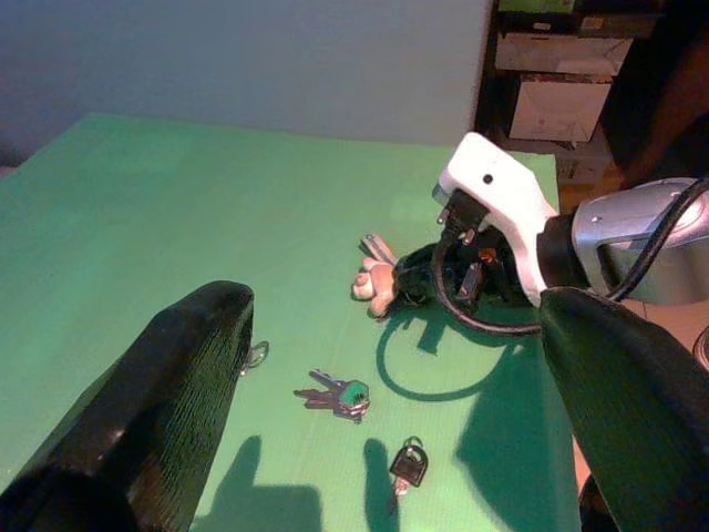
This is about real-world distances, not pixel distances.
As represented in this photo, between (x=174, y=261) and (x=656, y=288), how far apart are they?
36.0cm

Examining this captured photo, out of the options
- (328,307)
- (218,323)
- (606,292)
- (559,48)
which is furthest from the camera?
(559,48)

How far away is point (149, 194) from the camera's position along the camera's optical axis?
1.525ft

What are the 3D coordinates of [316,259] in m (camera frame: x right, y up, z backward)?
(-0.038, 0.005, -0.398)

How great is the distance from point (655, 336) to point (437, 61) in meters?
0.43

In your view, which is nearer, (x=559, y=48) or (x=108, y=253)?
(x=108, y=253)

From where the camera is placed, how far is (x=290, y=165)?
49.5cm

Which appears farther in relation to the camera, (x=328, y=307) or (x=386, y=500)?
(x=328, y=307)

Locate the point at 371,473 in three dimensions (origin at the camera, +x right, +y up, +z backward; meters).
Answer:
(0.007, -0.128, -0.278)

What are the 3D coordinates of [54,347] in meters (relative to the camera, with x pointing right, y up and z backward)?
(-0.234, -0.062, -0.343)

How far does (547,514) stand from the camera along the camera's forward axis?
10.29 inches

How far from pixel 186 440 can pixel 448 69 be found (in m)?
0.46

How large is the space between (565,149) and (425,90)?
0.64m

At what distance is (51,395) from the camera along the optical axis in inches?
12.46

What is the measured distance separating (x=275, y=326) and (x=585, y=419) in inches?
11.35

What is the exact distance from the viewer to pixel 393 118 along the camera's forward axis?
50.2 cm

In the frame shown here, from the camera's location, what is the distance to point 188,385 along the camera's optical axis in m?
0.07

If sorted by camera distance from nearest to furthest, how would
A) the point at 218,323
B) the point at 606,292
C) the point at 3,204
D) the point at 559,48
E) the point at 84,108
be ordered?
the point at 218,323
the point at 606,292
the point at 3,204
the point at 84,108
the point at 559,48

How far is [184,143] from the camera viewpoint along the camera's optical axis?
52.8 centimetres

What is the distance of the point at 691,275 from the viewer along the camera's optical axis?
22.0cm

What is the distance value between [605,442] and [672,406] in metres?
0.02

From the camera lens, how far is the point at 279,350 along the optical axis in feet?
1.10
